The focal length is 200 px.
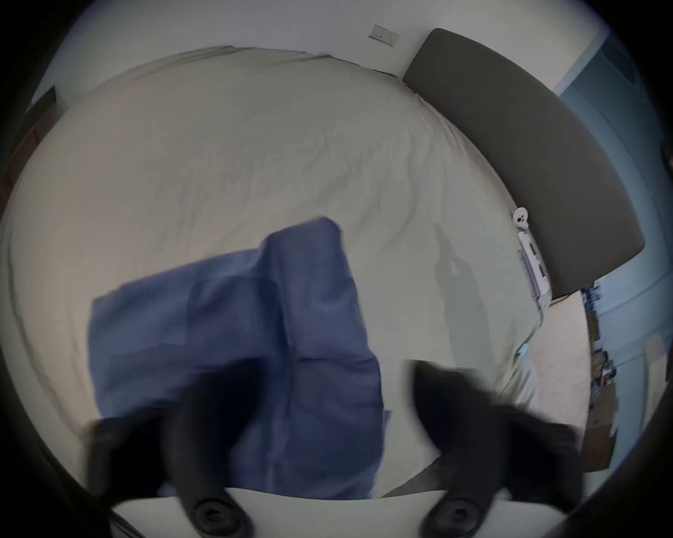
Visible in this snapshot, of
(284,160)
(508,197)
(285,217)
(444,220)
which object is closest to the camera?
(285,217)

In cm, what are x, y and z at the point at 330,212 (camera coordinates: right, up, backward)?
(-0.7, 6.7, -23.5)

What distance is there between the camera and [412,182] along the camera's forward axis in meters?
0.33

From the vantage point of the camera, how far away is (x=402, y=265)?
9.50 inches

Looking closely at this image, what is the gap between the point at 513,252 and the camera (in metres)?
0.40

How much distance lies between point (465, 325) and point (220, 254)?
315mm

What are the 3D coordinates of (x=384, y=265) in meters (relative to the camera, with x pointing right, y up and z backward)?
(0.056, 0.004, -0.232)

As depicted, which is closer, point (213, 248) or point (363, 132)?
point (213, 248)

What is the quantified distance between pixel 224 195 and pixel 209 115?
0.698 ft

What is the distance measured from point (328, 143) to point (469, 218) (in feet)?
1.04

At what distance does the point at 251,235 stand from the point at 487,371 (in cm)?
37.4

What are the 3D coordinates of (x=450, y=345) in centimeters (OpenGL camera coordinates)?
(14.7, -9.8, -22.3)

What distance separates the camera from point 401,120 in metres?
0.46

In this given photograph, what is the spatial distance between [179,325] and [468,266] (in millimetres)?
386

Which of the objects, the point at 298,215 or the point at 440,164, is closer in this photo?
the point at 298,215

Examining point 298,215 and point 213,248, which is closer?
point 213,248

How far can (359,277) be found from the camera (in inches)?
8.43

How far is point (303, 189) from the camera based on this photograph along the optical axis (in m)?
0.23

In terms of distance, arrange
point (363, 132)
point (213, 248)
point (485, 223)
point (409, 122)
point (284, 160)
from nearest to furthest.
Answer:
point (213, 248) < point (284, 160) < point (363, 132) < point (485, 223) < point (409, 122)

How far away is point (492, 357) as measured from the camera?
0.800 ft

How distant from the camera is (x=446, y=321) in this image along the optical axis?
23.4 centimetres

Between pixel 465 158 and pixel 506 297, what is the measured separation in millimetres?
497

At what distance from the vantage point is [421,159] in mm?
381
